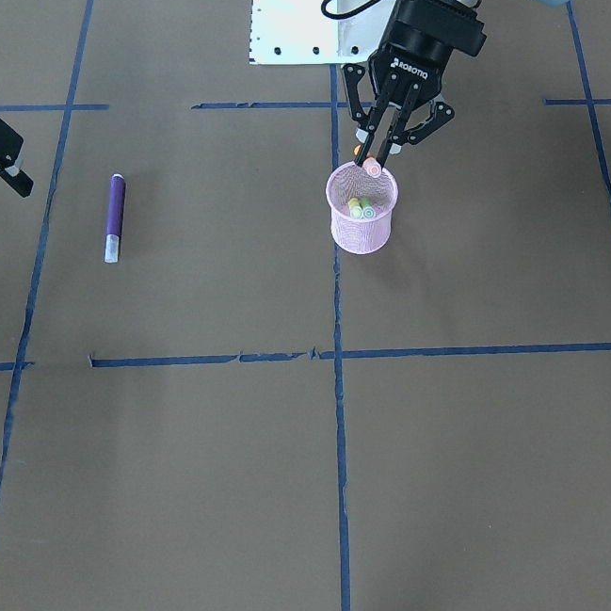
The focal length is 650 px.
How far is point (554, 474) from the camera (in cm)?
78.4
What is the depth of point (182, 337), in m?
0.837
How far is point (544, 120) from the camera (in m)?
1.006
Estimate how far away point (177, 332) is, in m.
0.840
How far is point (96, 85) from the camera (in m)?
0.989
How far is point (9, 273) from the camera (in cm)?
86.1
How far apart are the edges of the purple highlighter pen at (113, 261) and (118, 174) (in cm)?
12.9
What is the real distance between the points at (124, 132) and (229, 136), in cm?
15.4
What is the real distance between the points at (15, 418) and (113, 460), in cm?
13.3
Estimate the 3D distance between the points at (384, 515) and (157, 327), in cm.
37.2
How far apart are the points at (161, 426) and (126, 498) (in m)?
0.087
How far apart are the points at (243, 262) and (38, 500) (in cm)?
37.1
